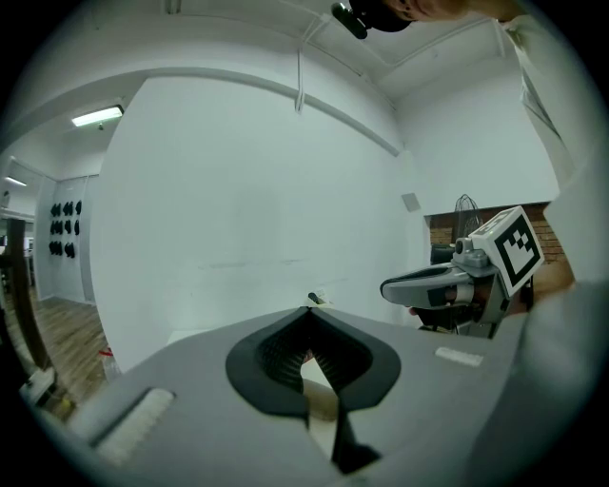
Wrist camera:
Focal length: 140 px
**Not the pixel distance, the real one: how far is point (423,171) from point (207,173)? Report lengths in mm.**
I get 1899 mm.

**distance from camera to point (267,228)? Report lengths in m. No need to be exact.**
It's 0.64 m away.

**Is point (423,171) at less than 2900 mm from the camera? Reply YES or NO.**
YES.

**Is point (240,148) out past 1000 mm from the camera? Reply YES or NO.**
NO.

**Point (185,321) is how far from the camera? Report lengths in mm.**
The camera is 446 mm from point (185,321).

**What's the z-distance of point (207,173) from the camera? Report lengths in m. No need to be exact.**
Approximately 0.51 m.

